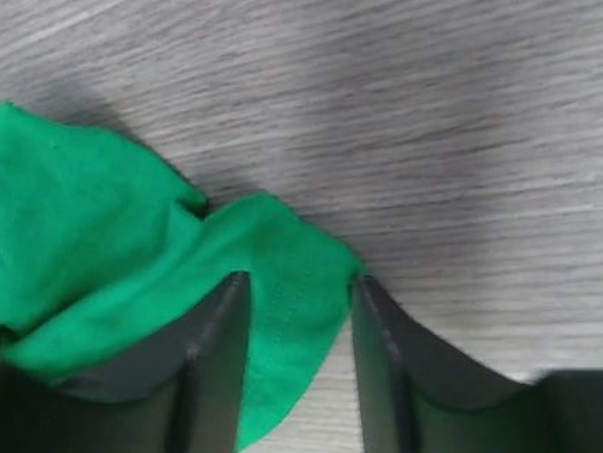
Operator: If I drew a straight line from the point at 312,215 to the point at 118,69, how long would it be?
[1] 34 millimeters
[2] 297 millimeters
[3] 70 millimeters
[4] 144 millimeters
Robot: 3
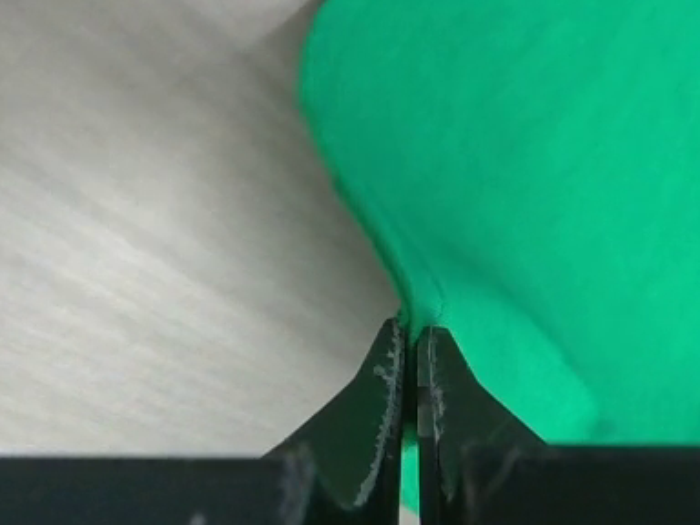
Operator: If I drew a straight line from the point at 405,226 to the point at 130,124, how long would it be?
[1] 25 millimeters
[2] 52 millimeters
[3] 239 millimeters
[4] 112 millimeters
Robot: 4
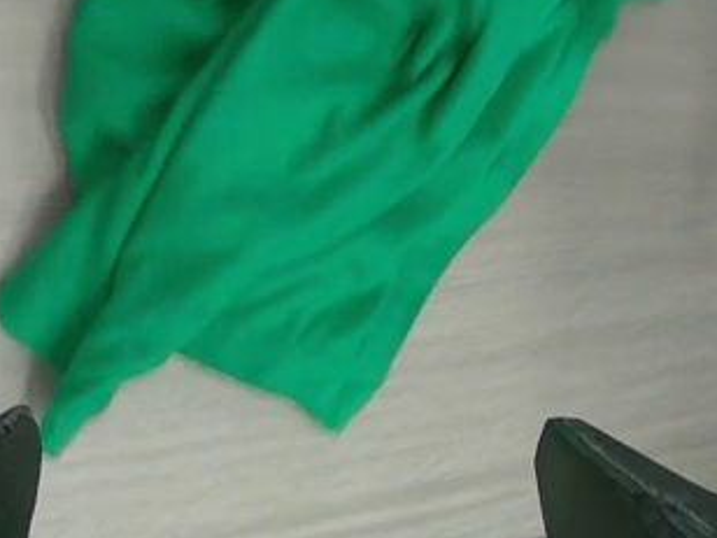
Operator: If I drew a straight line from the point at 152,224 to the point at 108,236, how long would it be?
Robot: 14 millimeters
